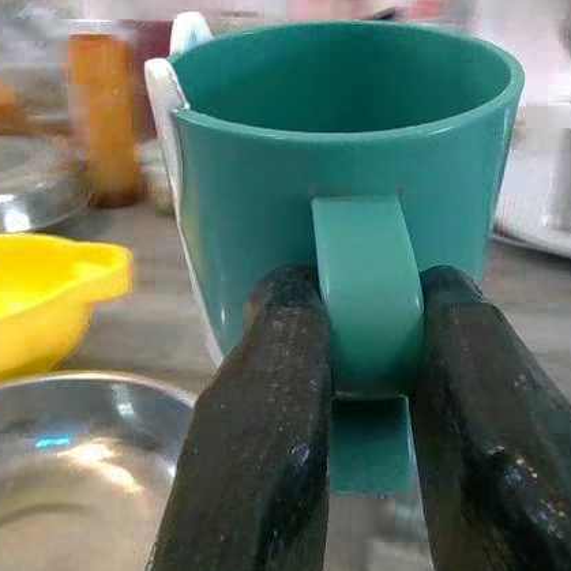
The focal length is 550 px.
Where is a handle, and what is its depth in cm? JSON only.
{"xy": [367, 265], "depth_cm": 8.1}
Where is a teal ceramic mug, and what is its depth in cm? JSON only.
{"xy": [333, 146], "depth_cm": 8.8}
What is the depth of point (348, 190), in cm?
9.3
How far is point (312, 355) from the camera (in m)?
0.068
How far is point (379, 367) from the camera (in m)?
0.077
